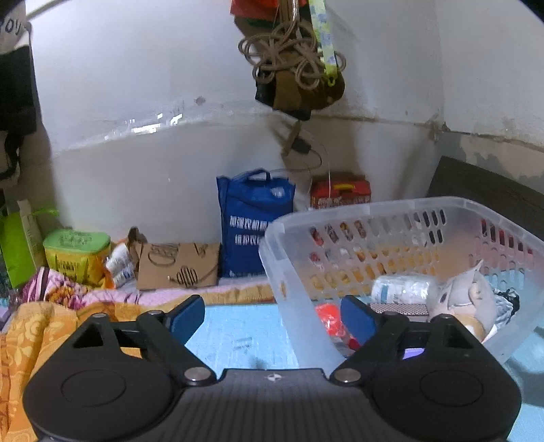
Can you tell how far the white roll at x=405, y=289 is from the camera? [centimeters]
21.1 centimeters
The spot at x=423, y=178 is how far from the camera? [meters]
1.084 meters
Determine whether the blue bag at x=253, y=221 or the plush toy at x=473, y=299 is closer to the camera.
the plush toy
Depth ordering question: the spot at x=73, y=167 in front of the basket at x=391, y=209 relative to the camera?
no
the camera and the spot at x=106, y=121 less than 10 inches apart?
no
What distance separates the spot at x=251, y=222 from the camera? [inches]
31.4 inches
